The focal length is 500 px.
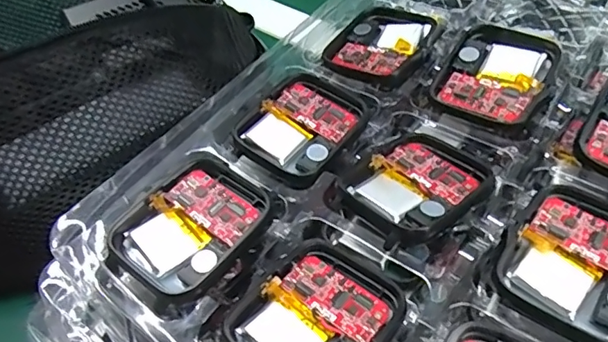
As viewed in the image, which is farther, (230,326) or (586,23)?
(586,23)

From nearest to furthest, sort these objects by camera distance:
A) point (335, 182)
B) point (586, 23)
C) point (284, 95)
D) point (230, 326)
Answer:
point (230, 326), point (335, 182), point (284, 95), point (586, 23)

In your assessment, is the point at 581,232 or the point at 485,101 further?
the point at 485,101

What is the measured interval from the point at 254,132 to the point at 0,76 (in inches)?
5.60

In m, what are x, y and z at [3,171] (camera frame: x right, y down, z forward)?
(-0.145, 0.000, 0.244)

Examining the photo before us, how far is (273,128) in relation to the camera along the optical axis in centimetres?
18.4

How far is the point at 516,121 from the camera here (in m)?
0.174

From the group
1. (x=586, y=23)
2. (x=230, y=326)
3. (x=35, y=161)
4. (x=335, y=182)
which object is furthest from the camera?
(x=35, y=161)

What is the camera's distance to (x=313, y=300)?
0.140 meters

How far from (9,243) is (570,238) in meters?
0.254

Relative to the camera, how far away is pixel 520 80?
18.2 cm

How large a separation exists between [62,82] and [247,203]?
0.510 ft

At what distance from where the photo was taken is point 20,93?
0.247 meters

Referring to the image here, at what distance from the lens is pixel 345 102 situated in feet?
0.625

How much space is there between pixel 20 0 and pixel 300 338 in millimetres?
317

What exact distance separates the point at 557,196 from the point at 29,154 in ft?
0.760

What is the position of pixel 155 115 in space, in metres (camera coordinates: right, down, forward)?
(-0.081, -0.030, 0.276)

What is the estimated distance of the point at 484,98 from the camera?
182 mm

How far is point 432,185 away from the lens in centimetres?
16.2

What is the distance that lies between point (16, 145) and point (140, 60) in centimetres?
7.5

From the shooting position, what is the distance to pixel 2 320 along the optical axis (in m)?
0.266

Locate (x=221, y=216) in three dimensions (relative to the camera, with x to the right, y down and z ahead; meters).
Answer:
(-0.025, 0.014, 0.154)

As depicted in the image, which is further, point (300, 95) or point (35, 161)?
point (35, 161)
